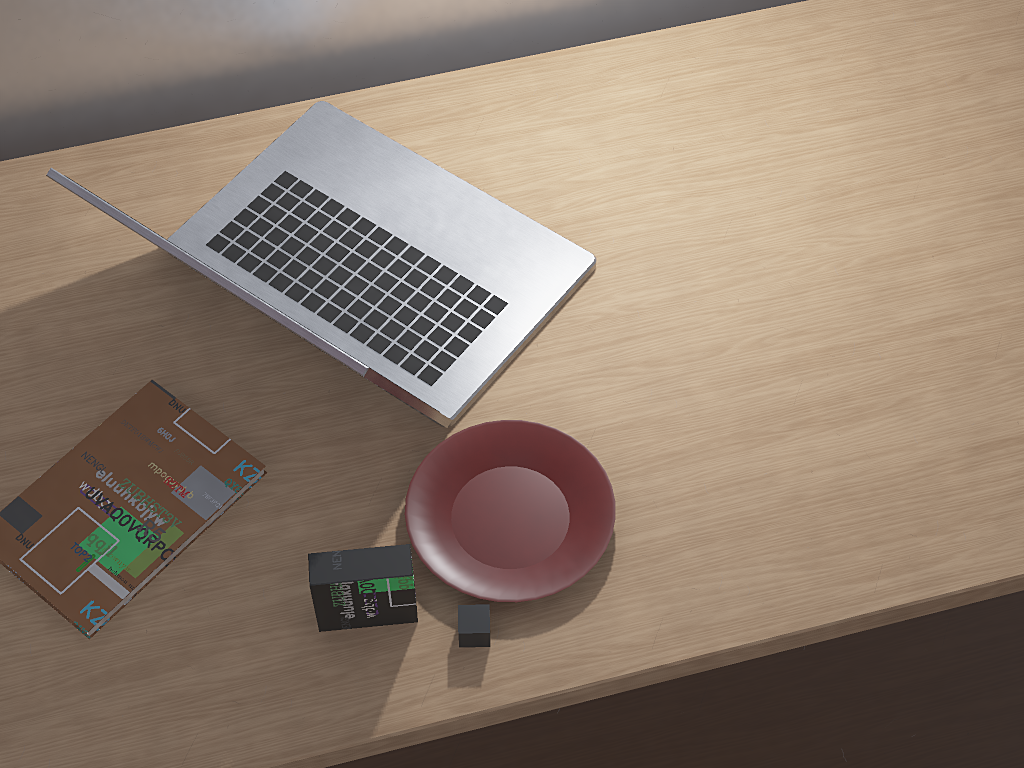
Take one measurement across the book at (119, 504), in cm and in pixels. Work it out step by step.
Physical span: about 20.3 cm
Endpoints: (30, 588), (208, 422)
Span in the image = sqrt((208 - 30)^2 + (588 - 422)^2) = 243 px
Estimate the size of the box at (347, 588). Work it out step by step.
Physical span: about 8.0 cm
Endpoints: (311, 592), (414, 582)
Span in the image = sqrt((414 - 311)^2 + (592 - 582)^2) = 103 px
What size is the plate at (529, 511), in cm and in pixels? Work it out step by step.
Physical span: about 17.3 cm
Endpoints: (405, 511), (615, 511)
Span in the image = 615 - 405 = 210 px
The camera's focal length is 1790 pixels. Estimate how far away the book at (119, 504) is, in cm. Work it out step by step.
Depth = focal length * physical span / span in the image = 1790 * 20.3 / 243 = 149.5 cm
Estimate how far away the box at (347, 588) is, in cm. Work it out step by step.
Depth = focal length * physical span / span in the image = 1790 * 8.0 / 103 = 139.0 cm
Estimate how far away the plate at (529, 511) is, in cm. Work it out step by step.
Depth = focal length * physical span / span in the image = 1790 * 17.3 / 210 = 147.5 cm
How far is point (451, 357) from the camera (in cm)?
156.2
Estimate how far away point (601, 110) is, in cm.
174.3
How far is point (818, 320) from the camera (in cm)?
159.8
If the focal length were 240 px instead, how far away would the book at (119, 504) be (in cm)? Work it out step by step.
Depth = focal length * physical span / span in the image = 240 * 20.3 / 243 = 20.0 cm
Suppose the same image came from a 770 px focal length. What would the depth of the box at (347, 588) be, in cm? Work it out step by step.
Depth = focal length * physical span / span in the image = 770 * 8.0 / 103 = 59.8 cm
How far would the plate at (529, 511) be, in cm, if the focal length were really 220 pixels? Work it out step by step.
Depth = focal length * physical span / span in the image = 220 * 17.3 / 210 = 18.1 cm
